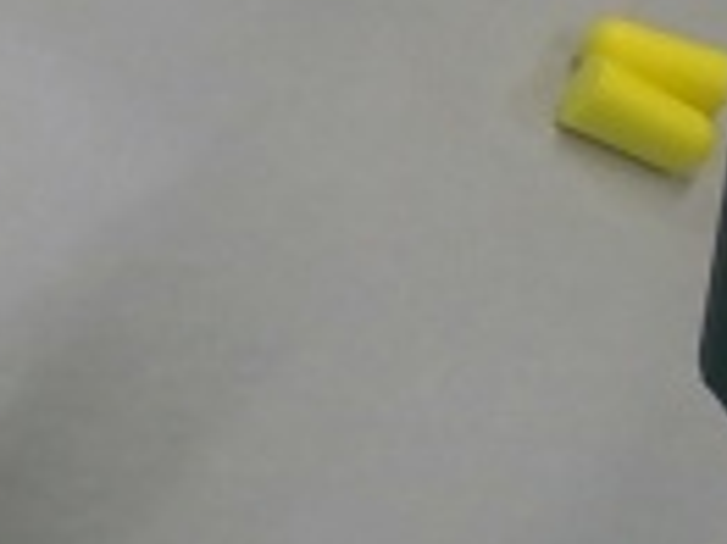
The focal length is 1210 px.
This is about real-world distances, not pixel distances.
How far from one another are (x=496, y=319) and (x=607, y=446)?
2.3cm

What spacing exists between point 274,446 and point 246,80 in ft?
0.189

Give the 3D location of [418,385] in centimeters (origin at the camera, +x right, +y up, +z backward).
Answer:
(0.7, -1.5, -16.7)

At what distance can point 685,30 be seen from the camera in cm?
23.1

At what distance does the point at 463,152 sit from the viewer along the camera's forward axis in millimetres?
192

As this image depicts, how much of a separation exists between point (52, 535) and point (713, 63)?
13.4cm

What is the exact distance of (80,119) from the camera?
0.539 ft

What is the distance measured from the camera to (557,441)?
17.3cm

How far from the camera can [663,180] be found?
20.7cm

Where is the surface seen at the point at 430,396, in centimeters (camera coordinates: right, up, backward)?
(0.8, -1.7, -16.7)

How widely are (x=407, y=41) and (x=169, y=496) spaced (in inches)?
3.54

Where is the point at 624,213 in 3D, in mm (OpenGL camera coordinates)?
(41, 10, -200)

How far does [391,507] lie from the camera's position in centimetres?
15.7

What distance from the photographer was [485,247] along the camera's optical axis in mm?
184

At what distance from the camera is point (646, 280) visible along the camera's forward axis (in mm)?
195

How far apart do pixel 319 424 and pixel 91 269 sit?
36 mm

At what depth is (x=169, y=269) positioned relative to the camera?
15.9 cm
